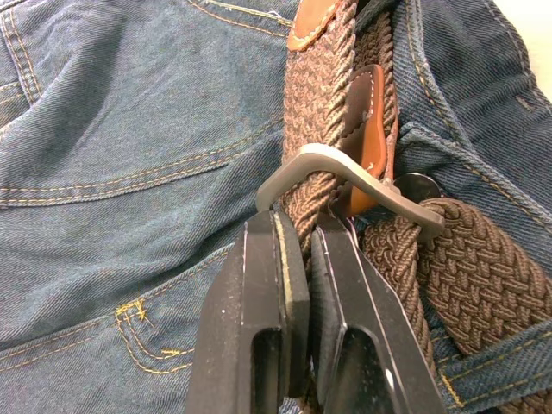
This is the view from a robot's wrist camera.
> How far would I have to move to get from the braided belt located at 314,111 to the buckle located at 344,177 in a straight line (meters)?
around 0.021 m
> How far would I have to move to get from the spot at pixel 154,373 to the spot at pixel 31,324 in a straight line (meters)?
around 0.067 m
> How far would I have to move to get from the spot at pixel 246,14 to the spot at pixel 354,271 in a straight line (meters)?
around 0.176 m
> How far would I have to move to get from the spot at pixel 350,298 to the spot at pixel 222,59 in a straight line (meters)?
around 0.171 m
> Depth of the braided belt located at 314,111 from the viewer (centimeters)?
around 8.8 cm
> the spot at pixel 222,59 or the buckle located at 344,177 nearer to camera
the buckle located at 344,177
